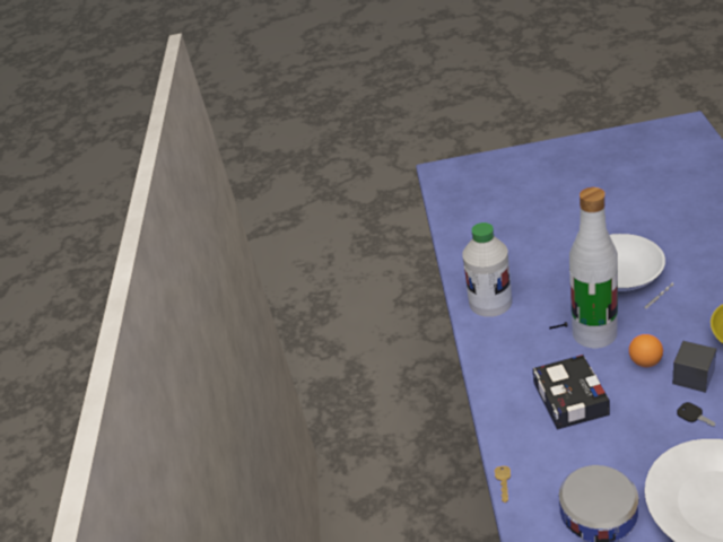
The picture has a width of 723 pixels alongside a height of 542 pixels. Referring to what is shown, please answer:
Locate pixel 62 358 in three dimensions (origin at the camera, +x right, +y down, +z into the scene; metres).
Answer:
(-0.851, 0.249, 2.557)

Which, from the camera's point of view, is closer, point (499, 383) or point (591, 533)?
point (591, 533)

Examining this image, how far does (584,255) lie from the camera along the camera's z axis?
3.662ft

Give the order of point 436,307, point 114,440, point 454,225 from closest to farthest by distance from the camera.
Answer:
point 114,440, point 454,225, point 436,307

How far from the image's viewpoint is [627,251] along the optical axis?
132.6 cm

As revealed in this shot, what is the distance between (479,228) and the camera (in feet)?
4.028

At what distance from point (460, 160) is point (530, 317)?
438 millimetres

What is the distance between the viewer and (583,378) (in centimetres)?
112.4

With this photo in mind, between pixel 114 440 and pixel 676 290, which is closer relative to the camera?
pixel 114 440

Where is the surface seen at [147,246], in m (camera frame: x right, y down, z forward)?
(-0.248, -0.028, 1.042)

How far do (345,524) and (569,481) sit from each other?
1036mm

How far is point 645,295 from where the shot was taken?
1.264 metres

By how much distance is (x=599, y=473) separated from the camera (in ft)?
3.302

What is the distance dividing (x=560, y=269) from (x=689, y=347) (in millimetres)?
264

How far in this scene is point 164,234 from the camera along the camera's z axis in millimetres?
1126

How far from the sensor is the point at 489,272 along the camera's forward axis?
123.4 cm

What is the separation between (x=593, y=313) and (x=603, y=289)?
0.133ft
